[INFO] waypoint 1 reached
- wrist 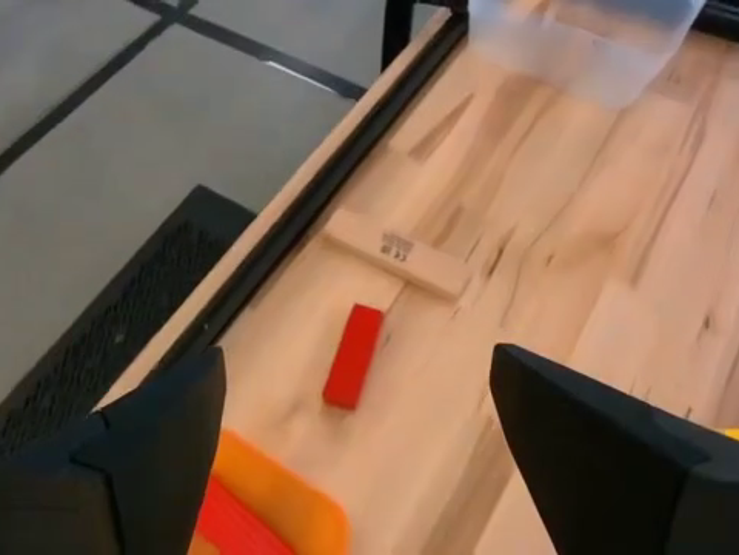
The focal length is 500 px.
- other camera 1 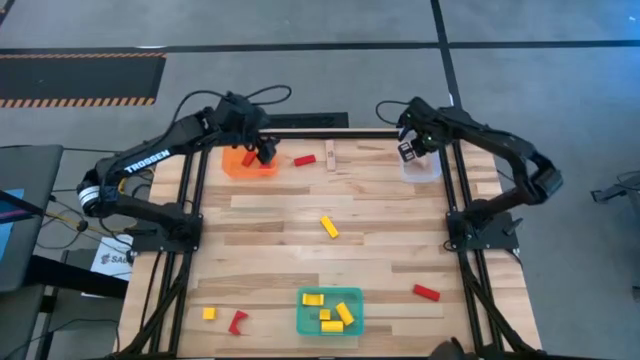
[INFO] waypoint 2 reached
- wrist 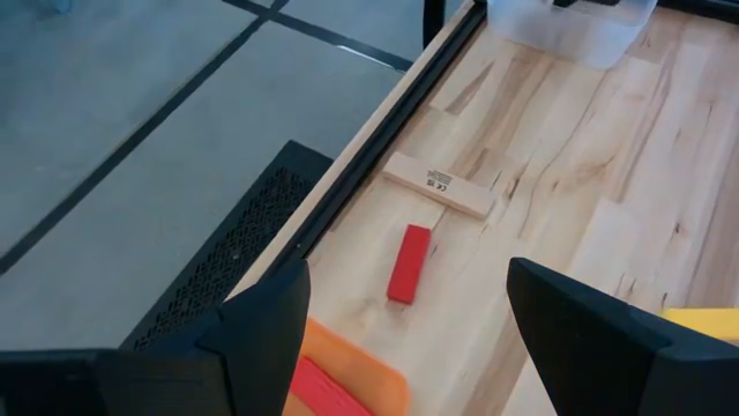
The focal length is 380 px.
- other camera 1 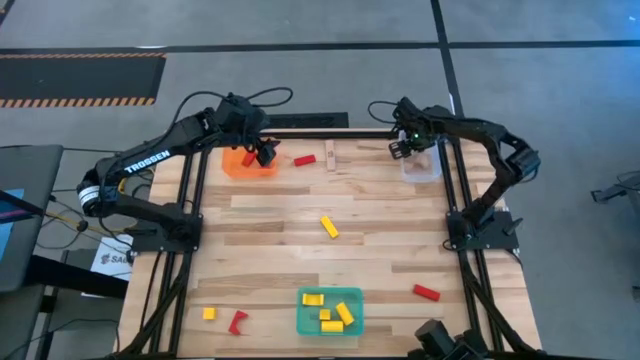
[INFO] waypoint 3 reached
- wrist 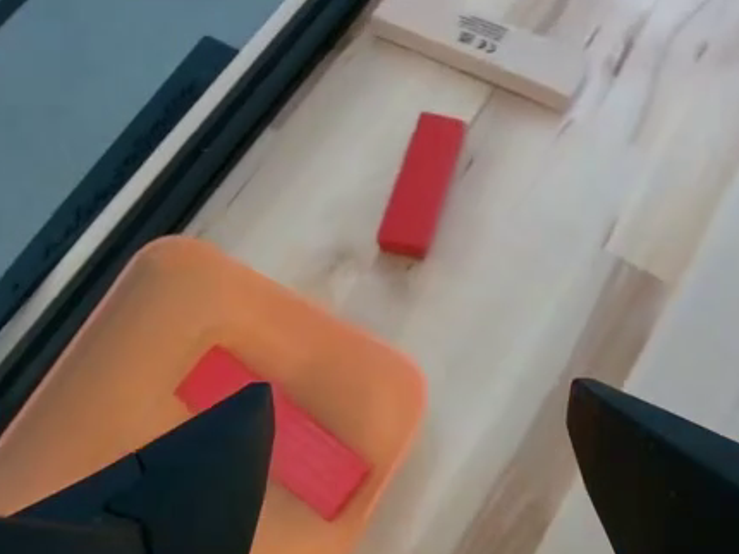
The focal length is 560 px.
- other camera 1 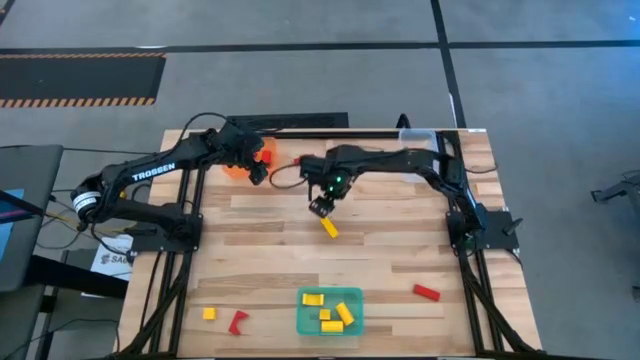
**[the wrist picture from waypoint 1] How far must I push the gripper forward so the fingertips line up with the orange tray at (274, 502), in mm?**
Around 152 mm to go.

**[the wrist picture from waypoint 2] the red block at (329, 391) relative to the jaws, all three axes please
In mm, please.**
Move 48 mm to the left, 195 mm down and 148 mm forward.

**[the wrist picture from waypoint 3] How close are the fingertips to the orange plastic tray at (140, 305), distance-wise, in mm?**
Around 159 mm, I'd say.

